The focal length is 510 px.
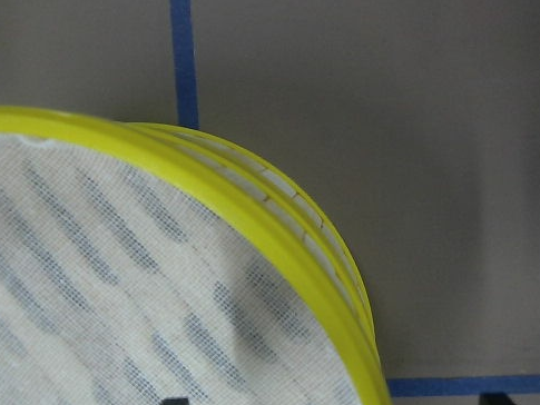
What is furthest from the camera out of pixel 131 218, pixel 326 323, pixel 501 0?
pixel 501 0

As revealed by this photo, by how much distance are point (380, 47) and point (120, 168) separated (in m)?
0.141

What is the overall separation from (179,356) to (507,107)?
18.1 centimetres

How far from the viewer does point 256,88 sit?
0.248 metres

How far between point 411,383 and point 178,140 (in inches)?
6.70

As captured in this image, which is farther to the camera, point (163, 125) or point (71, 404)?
point (163, 125)

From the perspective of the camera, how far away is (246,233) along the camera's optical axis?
5.09 inches

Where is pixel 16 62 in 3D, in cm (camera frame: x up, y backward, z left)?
(6.9, -26.1, 12.4)

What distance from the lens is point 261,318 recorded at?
16.4cm

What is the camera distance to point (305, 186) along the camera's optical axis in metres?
0.249

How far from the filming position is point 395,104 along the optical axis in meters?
0.241

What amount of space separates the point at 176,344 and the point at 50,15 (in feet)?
0.582

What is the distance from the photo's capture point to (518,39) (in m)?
0.232

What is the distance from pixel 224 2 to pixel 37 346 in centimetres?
16.9

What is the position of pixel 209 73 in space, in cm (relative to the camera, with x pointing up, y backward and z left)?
(6.2, -25.0, 2.9)

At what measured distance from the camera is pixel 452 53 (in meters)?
0.236

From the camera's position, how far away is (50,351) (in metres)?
0.178

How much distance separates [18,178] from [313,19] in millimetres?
148

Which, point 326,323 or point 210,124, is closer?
point 326,323

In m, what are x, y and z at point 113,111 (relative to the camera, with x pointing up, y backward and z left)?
(0.044, -0.257, 0.077)

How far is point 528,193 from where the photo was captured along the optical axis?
9.37 inches

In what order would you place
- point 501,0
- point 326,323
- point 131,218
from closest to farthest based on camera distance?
point 326,323 → point 131,218 → point 501,0

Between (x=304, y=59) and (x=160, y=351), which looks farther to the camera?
(x=304, y=59)
